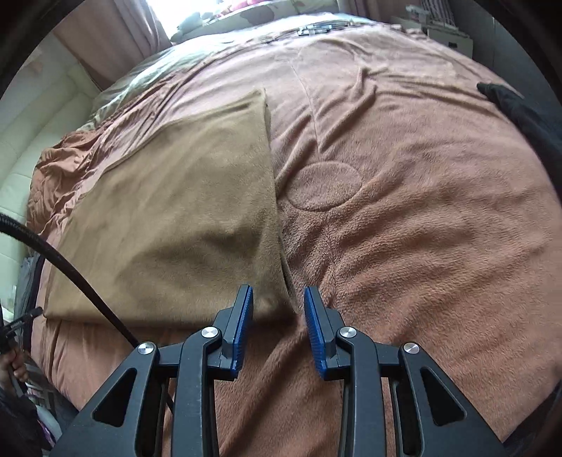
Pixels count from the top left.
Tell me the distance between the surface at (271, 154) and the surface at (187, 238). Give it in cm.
around 10.6 cm

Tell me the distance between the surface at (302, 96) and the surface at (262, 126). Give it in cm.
around 7.7 cm

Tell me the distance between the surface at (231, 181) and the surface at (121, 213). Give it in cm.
around 19.1 cm

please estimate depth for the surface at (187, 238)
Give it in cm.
around 17.8 cm

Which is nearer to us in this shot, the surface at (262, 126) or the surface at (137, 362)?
the surface at (137, 362)

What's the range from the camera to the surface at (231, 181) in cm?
around 19.9 cm

